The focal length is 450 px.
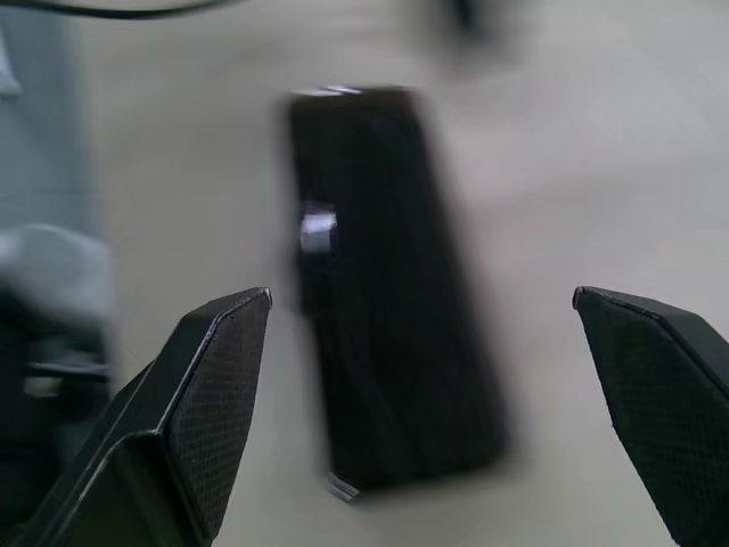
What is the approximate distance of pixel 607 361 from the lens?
8.9 cm

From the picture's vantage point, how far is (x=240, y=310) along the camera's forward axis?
0.082 meters

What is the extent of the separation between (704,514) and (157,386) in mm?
79

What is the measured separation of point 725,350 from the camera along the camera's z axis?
6.6cm

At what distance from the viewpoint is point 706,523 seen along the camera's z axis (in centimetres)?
6.3

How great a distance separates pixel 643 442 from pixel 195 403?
0.074 metres

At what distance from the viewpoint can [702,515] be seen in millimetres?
63

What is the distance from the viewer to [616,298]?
0.087 metres

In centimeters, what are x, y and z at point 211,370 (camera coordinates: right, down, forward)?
(-2.3, 1.5, 6.9)

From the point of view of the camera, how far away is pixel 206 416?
0.219 ft

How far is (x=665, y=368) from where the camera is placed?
0.070 m

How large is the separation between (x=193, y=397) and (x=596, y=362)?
0.264 ft

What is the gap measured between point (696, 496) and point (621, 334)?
29 mm

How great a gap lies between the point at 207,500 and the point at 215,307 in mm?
32

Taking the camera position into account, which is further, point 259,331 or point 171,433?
point 259,331

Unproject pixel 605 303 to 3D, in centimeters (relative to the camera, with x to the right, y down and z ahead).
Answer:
(5.0, 0.6, 9.0)

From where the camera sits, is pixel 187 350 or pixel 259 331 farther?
pixel 259 331

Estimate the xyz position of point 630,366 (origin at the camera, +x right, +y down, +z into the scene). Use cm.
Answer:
(4.9, 1.7, 8.0)

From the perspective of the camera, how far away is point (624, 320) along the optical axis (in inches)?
3.25
